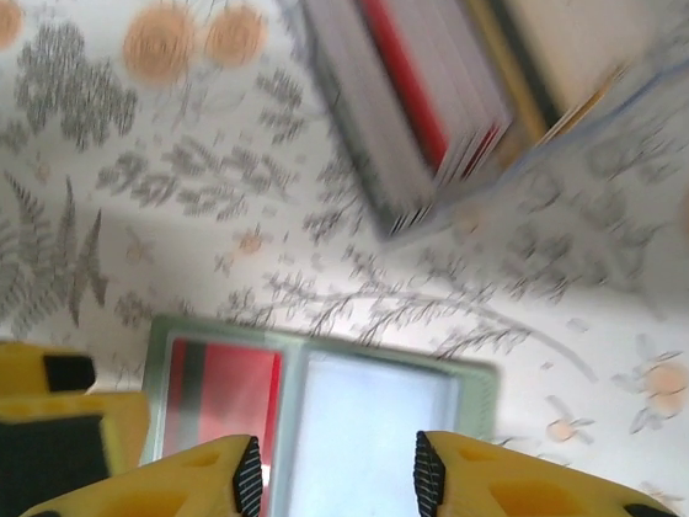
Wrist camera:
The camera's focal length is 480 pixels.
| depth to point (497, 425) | 19.3 cm. |
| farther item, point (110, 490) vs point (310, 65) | Point (310, 65). |
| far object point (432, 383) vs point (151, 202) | Point (151, 202). |
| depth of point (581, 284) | 18.7 cm. |
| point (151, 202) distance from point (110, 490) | 18.9 cm. |
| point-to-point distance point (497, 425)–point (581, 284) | 6.5 cm. |
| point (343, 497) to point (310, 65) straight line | 19.1 cm. |
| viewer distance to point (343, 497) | 20.5 cm. |
